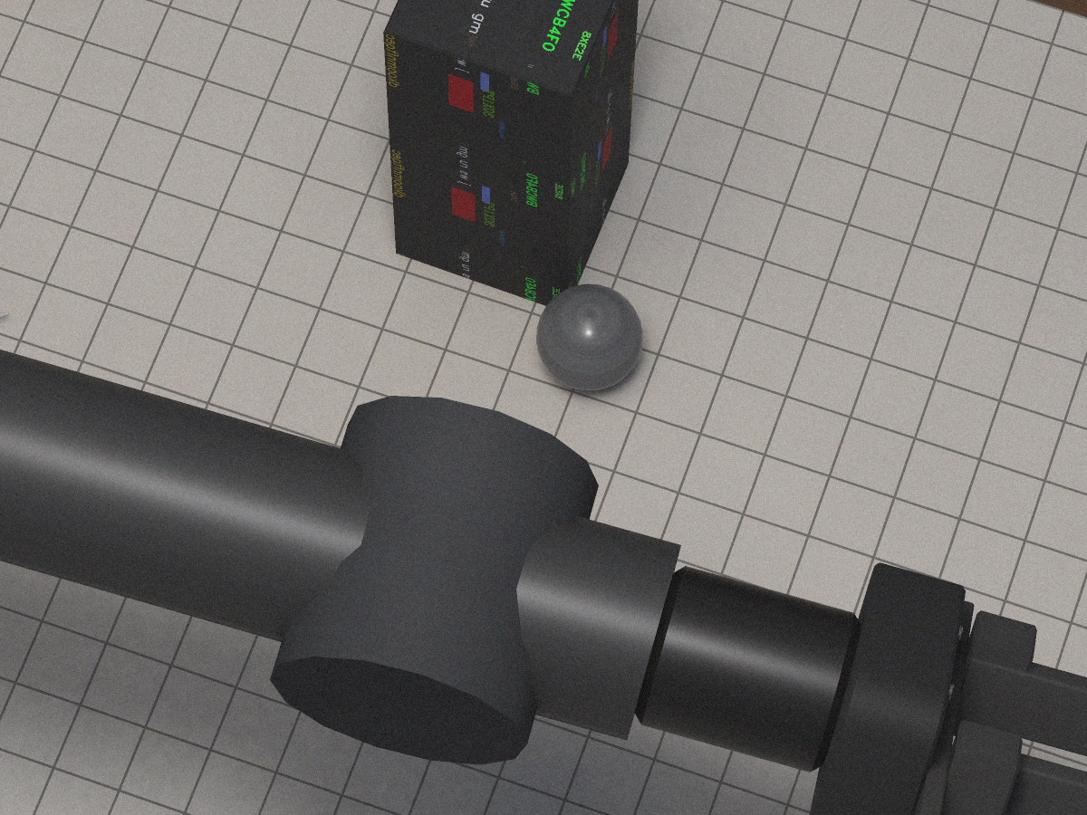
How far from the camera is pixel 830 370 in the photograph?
1538 mm

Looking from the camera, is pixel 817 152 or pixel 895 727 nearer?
pixel 895 727

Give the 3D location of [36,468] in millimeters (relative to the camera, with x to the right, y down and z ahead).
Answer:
(-152, 18, 1227)

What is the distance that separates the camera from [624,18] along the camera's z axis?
1.436 metres

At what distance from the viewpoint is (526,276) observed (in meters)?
1.530

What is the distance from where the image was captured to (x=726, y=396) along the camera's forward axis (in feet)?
5.032

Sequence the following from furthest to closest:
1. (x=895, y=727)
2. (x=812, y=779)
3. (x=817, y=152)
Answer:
(x=817, y=152), (x=812, y=779), (x=895, y=727)

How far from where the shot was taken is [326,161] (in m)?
1.571

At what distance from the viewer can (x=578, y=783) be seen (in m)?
1.473

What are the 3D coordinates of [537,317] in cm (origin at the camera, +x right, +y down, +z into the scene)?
(-0.2, -3.4, 154.6)

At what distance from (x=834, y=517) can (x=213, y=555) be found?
0.352m

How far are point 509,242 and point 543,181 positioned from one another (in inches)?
2.39

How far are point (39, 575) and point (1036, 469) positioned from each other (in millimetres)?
372

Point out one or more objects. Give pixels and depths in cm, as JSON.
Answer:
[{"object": "ball", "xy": [589, 337], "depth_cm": 150.1}]

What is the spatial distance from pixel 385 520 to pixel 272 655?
0.271 meters

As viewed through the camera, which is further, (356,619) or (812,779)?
(812,779)

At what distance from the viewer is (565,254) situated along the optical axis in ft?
4.920

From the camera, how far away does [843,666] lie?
1.234 metres
